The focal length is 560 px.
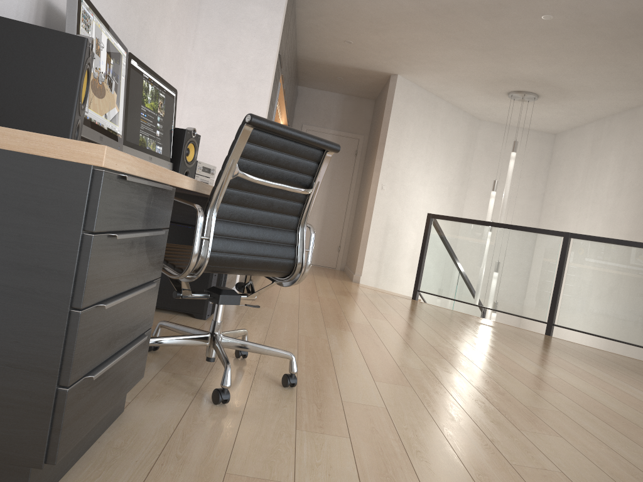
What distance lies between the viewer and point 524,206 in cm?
879

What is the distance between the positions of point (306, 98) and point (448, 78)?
2510 millimetres

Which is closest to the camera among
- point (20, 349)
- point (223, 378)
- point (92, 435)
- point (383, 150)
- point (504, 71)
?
point (20, 349)

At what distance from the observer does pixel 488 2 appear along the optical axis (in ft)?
15.0

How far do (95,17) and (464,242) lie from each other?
187 inches

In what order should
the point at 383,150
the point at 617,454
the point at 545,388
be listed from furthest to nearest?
the point at 383,150
the point at 545,388
the point at 617,454

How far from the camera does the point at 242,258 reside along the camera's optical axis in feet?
6.73

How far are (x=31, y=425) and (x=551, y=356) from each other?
3.83m

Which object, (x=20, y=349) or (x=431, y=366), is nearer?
(x=20, y=349)

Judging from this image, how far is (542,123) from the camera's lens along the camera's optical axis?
8214 millimetres

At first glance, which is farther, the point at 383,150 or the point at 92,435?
the point at 383,150

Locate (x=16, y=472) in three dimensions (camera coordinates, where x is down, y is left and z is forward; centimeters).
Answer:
(45, 59, 109)

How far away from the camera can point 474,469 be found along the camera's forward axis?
175 centimetres

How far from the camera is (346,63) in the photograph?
698 cm

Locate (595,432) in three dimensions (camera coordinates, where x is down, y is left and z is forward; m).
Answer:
(0.82, -1.17, 2.39)

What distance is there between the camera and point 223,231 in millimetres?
1981

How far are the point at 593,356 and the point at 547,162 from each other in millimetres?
4953

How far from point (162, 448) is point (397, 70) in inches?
242

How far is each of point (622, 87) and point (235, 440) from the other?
6.07 meters

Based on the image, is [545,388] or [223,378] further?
[545,388]

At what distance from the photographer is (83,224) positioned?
107cm

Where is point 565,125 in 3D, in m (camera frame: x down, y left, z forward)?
(-1.68, -3.56, 8.12)

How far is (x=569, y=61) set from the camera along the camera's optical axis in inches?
218
